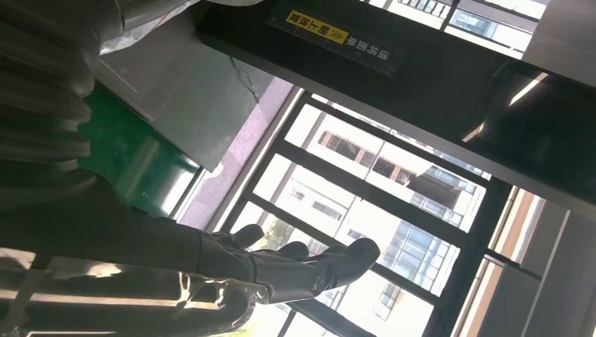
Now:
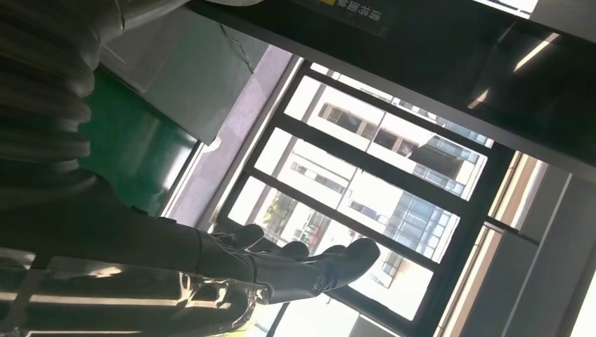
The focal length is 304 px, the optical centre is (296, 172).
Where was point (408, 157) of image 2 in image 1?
[406, 186]
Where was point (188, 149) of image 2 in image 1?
[190, 174]
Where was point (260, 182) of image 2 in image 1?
[258, 208]
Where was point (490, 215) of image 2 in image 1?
[489, 247]
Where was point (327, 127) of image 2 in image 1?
[326, 154]
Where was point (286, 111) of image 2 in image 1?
[286, 138]
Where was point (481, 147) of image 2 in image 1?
[478, 177]
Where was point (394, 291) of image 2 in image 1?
[392, 324]
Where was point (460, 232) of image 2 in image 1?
[460, 263]
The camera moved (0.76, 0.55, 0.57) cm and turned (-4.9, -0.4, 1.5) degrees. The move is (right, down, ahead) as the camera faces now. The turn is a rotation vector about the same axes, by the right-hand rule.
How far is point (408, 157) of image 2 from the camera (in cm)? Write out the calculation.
Match in image 1: (406, 186)
Lens distortion: small
Without the rotation = (406, 186) rotated by (4.9, 0.4, -1.5) degrees = (408, 157)
Disparity in x = 408 − 408 = 0 px, too small to triangulate
Depth by eye ≈ 272.3 cm
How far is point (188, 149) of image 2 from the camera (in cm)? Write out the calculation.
Match in image 1: (190, 174)
Lens distortion: small
Without the rotation = (190, 174) rotated by (4.9, 0.4, -1.5) degrees = (192, 151)
Disparity in x = 192 − 188 = 4 px, too small to triangulate
Depth by eye ≈ 76.9 cm
